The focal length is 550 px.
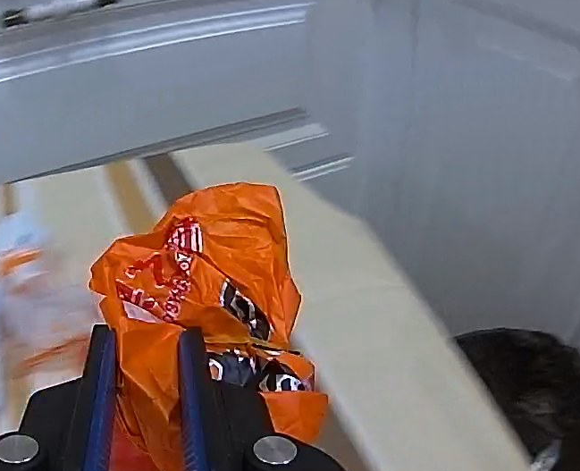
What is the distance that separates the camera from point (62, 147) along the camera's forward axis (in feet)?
1.789

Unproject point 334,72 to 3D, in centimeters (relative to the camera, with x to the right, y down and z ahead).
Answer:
(6.5, -21.3, 71.3)

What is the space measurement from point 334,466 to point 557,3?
54.5 cm

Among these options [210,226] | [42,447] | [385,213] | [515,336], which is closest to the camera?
[42,447]

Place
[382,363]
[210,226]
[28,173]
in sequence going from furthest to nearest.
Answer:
[28,173] > [382,363] > [210,226]

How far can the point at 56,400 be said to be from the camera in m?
0.089

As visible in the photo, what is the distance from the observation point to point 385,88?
2.456 feet

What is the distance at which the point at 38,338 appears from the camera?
244mm

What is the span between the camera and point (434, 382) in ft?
0.880

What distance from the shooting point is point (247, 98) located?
654mm

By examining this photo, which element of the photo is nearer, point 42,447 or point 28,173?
point 42,447

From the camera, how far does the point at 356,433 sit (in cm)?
24.1

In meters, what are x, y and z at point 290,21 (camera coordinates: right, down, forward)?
(0.009, -0.254, 0.631)

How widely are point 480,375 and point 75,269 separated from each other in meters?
0.481

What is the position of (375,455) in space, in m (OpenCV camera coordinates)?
(0.042, 0.097, 0.232)

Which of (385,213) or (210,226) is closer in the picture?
(210,226)

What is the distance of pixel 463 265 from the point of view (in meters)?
0.729

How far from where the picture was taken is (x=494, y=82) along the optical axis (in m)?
0.588

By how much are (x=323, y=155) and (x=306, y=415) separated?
0.668 m

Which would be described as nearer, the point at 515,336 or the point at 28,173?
the point at 28,173

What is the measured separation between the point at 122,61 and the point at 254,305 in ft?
1.546

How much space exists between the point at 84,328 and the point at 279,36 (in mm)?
484

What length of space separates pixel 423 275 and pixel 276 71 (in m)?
0.372
